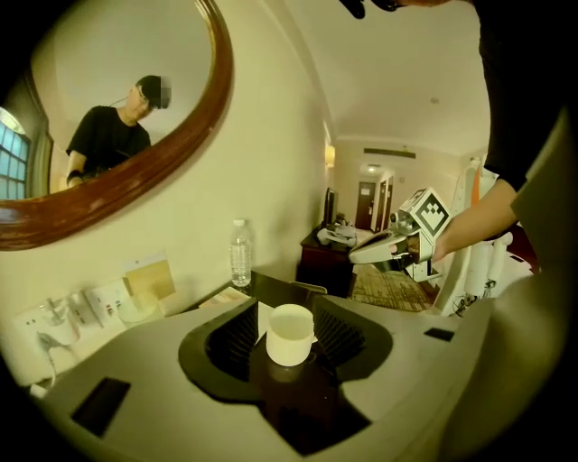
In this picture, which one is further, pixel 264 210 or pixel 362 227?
pixel 362 227

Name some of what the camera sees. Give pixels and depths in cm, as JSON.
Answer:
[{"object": "cup", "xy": [291, 337], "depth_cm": 19.3}]

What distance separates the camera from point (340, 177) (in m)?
3.527

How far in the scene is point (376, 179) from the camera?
3.376 metres

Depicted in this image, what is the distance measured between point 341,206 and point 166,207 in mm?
3980

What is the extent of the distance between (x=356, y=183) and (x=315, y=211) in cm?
270.4

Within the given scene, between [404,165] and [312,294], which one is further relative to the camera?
[404,165]

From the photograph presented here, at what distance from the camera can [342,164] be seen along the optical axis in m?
3.438

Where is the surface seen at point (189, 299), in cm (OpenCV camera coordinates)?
(-26.8, 19.7, 31.4)

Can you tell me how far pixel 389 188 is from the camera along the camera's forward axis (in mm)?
3190

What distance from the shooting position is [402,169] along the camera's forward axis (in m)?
2.828

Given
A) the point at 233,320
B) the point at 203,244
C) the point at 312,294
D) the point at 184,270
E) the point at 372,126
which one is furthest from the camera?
the point at 372,126

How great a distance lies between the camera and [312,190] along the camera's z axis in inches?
53.74

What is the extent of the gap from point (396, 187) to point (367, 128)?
1.722m

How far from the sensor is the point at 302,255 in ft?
3.990

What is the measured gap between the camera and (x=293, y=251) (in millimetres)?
1063

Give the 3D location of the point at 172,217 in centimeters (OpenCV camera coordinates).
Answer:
(-26.0, -2.9, 26.6)

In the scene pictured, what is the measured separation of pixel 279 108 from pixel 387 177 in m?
4.032
